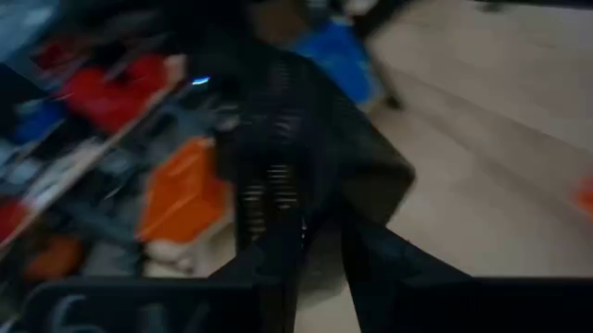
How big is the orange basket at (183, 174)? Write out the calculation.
Actual size ≈ 17.6 cm
Edge pixels: (175, 241), (201, 138)
Apparent size = √((201 - 175)² + (241 - 138)²) = 106 px
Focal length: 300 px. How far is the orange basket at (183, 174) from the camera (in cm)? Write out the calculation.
Distance = focal length · actual size / apparent size = 300 · 17.6 / 106 = 49.8 cm
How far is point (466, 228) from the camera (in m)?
0.27
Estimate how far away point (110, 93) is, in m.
1.85
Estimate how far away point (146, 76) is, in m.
1.90
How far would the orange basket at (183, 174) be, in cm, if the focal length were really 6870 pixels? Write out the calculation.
Distance = focal length · actual size / apparent size = 6870 · 17.6 / 106 = 1140.7 cm
